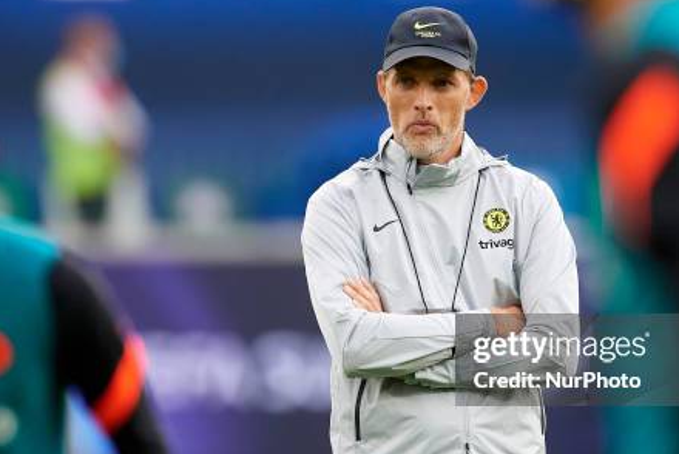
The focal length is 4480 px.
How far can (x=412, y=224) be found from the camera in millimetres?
6710

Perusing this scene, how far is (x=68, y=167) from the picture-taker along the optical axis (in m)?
31.9

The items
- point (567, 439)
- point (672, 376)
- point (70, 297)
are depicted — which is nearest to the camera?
point (672, 376)

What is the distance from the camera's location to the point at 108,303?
896 centimetres

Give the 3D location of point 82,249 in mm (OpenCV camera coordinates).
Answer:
(-1391, 121, 24275)

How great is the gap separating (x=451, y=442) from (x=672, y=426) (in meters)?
0.57

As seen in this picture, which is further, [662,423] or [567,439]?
[567,439]

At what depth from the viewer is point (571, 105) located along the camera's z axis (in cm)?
3721

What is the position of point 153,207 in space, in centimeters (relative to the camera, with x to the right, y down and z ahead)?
(-157, -16, 3795)

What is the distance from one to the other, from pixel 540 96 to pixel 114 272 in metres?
13.5

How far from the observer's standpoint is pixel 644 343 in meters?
6.18

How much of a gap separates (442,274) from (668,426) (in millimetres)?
596

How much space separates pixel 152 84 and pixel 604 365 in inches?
1293

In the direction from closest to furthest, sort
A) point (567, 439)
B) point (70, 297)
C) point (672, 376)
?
point (672, 376), point (70, 297), point (567, 439)

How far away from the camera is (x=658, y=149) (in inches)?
240

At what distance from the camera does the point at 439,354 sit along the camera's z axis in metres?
6.63

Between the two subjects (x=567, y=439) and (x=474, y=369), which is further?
(x=567, y=439)

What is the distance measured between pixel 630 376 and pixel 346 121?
78.8ft

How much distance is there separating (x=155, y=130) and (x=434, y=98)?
3296 centimetres

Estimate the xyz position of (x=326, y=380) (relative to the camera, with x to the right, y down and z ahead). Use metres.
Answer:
(-0.06, 0.76, 22.12)

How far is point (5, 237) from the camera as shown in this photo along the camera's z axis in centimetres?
902

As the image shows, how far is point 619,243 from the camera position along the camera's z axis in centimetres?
616
